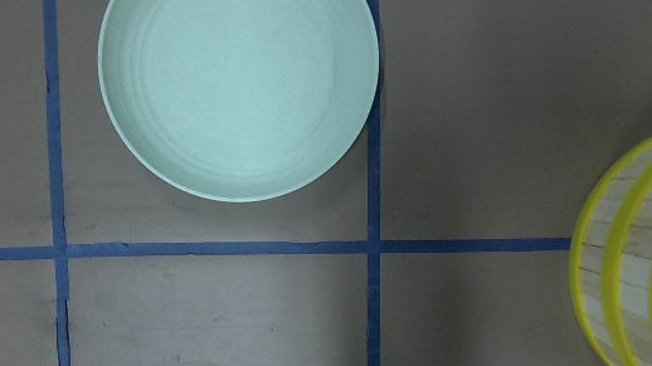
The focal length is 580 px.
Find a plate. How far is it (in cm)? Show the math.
Position in the image: (238, 54)
Edge pixels: (98, 61), (378, 61)
Apparent size = 378 − 98 = 280 px
True size ≈ 20.1 cm
Distance = focal length × true size / apparent size = 580 × 20.1 / 280 = 41.6 cm
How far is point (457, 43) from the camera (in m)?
0.440
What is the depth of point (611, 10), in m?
0.437
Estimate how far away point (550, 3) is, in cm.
43.7
